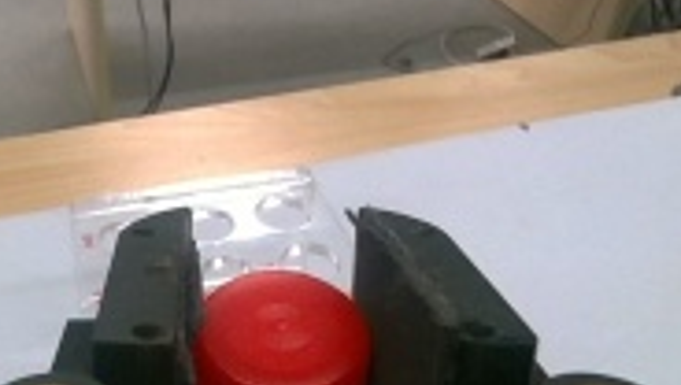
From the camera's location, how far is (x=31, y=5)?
216.5 centimetres

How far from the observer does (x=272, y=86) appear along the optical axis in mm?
1835

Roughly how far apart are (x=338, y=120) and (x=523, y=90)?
12.0cm

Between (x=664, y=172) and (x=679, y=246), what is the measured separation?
0.057m

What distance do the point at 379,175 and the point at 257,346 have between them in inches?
11.84

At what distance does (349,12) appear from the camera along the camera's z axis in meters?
2.202

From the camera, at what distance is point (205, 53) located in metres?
1.953

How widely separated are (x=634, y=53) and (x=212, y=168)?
30.1 centimetres

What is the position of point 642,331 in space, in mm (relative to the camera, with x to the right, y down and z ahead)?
(112, 54, 326)

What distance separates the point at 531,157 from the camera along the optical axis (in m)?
0.419

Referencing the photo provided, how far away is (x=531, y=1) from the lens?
218.9 cm

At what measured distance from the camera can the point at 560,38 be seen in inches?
81.40

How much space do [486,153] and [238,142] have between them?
0.420ft

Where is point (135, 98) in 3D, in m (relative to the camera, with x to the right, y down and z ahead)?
(-0.445, -0.204, 1.710)

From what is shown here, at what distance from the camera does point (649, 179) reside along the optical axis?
1.350 ft

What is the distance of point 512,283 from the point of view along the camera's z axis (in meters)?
0.341

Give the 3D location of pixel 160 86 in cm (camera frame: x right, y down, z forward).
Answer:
(-38.9, -22.6, 171.6)

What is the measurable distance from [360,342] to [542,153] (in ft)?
1.106
